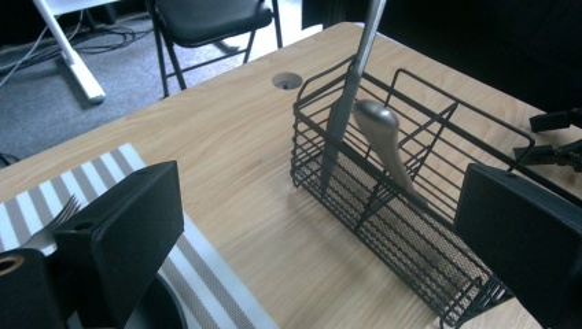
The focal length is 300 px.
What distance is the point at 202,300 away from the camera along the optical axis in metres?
0.265

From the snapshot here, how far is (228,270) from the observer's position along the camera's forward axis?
0.933ft

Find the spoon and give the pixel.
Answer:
(386, 147)

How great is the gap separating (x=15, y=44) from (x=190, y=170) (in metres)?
2.018

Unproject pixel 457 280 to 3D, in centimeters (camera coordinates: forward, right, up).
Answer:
(27.8, 15.7, -10.9)

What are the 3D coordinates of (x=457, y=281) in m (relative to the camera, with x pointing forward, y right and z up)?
(0.278, 0.156, -0.110)

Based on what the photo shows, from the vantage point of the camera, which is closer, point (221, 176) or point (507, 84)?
point (221, 176)

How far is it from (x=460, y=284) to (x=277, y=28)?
109.4 cm

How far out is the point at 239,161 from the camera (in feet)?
1.227

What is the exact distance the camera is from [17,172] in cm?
35.2

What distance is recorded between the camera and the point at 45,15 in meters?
1.357

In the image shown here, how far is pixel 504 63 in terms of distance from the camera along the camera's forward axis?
1.126m

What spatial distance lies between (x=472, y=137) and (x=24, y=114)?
5.660 feet

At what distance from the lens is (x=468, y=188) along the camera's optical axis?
0.085 m

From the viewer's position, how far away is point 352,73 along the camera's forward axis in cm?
26.7

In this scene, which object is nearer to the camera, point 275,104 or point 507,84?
point 275,104

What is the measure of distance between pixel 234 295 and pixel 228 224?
0.244ft

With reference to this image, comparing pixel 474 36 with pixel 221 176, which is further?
pixel 474 36
